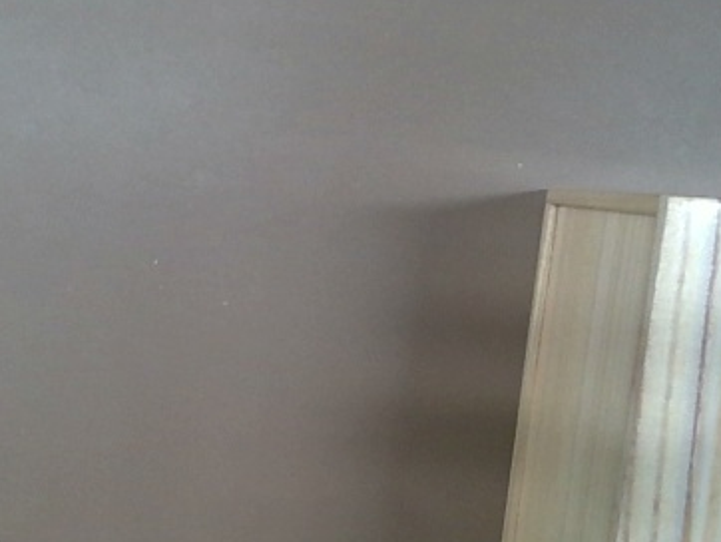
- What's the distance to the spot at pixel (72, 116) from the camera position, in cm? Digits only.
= 59.9
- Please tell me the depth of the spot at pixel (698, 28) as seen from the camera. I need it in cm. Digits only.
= 63.0
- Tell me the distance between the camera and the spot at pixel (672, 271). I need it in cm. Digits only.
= 42.7
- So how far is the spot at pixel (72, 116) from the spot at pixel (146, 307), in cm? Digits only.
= 16.4
